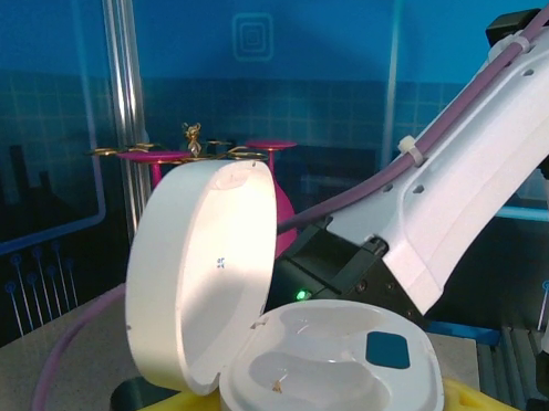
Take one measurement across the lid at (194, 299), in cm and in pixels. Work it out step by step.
True size ≈ 4.4 cm
Endpoints: (181, 389), (216, 164)
Size in pixels = sqrt((216 - 181)^2 + (389 - 164)^2) = 228 px
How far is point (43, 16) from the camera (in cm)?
66.4
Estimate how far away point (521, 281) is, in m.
0.728
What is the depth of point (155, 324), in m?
0.074
